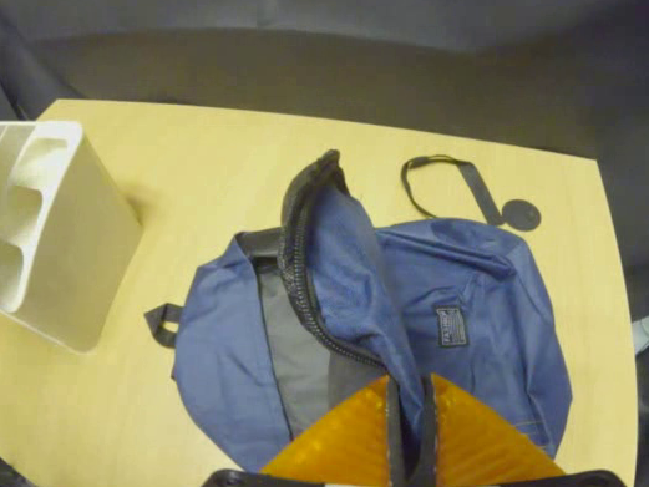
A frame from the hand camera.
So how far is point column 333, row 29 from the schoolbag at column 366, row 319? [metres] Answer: 0.474 meters
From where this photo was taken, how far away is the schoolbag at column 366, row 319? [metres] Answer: 0.154 meters
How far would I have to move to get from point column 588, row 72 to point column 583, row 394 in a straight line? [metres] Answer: 0.439 meters
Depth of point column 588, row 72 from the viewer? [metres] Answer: 0.392 meters
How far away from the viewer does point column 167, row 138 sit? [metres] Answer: 0.677 meters
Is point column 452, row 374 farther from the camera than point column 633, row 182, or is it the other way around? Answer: point column 633, row 182
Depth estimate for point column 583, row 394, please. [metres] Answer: 0.340 meters
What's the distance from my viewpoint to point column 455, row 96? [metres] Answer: 0.516 meters
